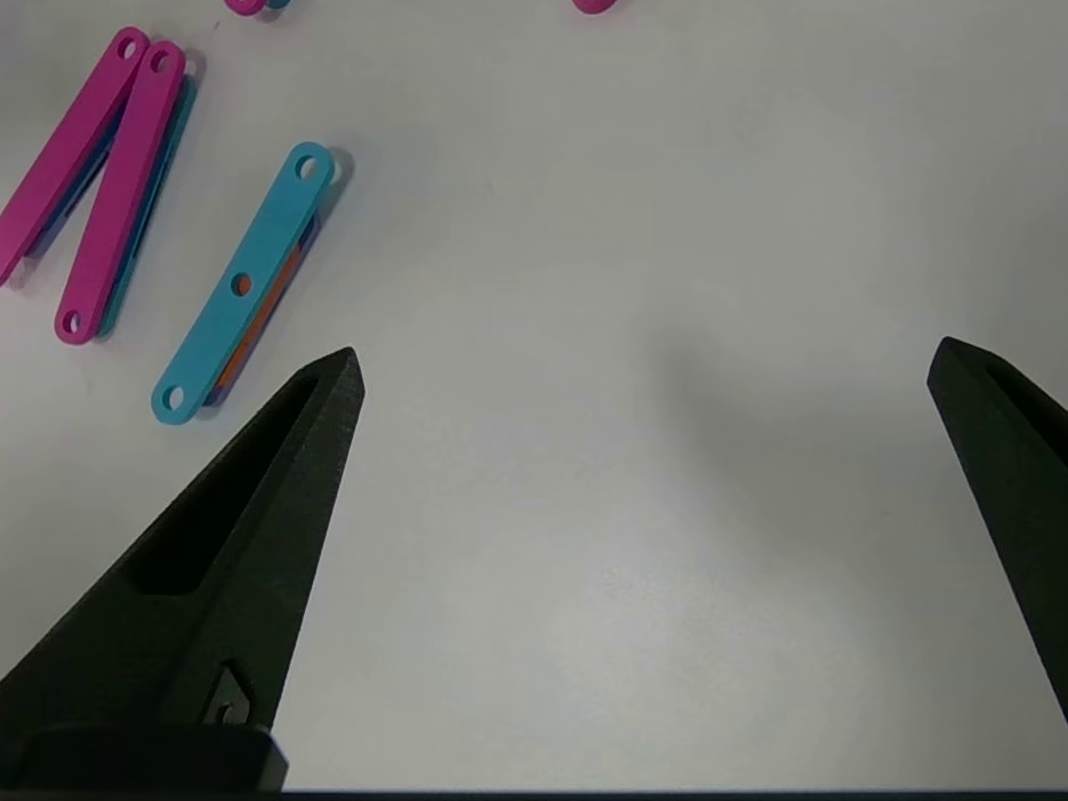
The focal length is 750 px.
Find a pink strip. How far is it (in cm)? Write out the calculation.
Position in the image: (159, 73)
Edges: (71, 343), (170, 42)
Apparent span = sqrt((170 - 71)^2 + (343 - 42)^2) = 317 px
Real span: about 12.8 cm
Depth = focal length * real span / apparent span = 750 * 12.8 / 317 = 30.3 cm
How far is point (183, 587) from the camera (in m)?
0.08
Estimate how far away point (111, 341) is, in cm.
30.6
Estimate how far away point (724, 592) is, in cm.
22.7
